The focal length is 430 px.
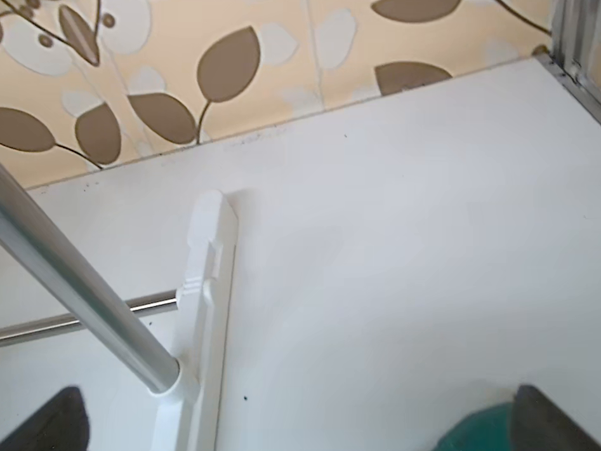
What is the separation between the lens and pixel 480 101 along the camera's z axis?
1.607 ft

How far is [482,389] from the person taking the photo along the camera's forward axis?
300mm

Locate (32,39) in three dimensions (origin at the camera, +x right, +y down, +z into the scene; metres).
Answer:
(-0.332, -0.215, 0.499)

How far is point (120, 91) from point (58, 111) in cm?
9.7

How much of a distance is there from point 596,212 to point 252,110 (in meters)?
0.400

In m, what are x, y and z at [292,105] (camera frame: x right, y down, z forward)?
(-0.011, -0.154, 0.568)

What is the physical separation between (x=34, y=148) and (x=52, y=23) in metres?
0.192

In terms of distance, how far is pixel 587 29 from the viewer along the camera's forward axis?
0.476 metres

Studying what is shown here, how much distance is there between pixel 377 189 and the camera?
0.445m

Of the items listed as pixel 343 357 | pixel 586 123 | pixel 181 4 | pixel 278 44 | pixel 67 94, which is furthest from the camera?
pixel 67 94

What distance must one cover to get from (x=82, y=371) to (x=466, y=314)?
33.6cm

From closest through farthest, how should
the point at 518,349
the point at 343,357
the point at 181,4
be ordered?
the point at 518,349
the point at 343,357
the point at 181,4

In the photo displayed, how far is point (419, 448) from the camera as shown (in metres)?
0.290

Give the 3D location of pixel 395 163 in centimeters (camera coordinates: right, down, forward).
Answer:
(10.4, -6.5, 46.3)

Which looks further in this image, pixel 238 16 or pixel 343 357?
pixel 238 16

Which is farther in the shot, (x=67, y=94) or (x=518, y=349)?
(x=67, y=94)

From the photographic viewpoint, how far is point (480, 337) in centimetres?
32.1

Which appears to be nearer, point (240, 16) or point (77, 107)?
point (240, 16)

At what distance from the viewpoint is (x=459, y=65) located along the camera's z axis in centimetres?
53.6

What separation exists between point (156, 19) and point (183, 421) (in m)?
0.410

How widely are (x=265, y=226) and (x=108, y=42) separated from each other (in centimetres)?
29.7

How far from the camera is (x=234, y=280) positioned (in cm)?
41.9

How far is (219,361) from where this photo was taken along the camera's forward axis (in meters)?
0.358
